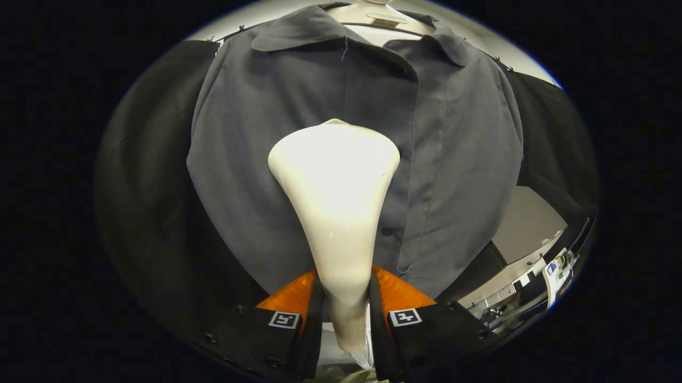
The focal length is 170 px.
3 inches — is the grey shirt seen at x=452, y=175 closer than that to the camera? Answer yes or no. no
Compare the depth of the point at x=327, y=92 and the point at x=439, y=307. Which is farther? Tell me briefly. The point at x=327, y=92 lies farther out.
Is the point at x=417, y=193 nearer the camera than the point at x=286, y=73 is? Answer yes or no. no
how far between the point at x=417, y=193 and the grey shirt seen at x=452, y=175
Tell me briefly. Estimated: 2.2 inches.
The point at x=427, y=291 or the point at x=277, y=116: which one is farther away from the camera? Tell me briefly. Looks like the point at x=427, y=291.
depth of the point at x=262, y=97
Tell me briefly. The camera is 4.2 inches from the point at x=262, y=97.
